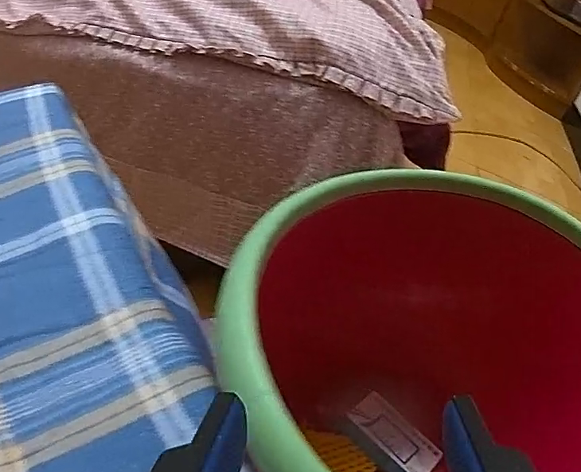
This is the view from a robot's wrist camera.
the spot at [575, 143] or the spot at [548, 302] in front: spot at [548, 302]
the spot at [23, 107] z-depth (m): 0.3
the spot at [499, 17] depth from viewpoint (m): 2.3
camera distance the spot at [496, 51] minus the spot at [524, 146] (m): 0.5
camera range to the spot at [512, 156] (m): 1.6
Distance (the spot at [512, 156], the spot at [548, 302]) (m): 1.5
